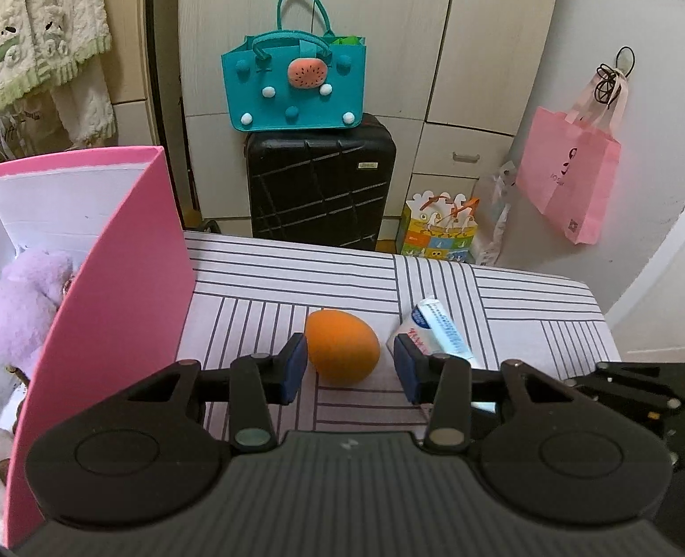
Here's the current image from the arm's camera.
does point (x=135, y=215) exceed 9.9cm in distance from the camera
Yes.
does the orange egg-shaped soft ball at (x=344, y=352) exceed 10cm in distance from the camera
Yes.
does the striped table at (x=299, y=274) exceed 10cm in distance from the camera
Yes.
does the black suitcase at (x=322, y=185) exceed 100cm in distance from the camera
No.
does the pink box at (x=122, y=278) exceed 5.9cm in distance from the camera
Yes.
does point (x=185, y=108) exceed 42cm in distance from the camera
Yes.
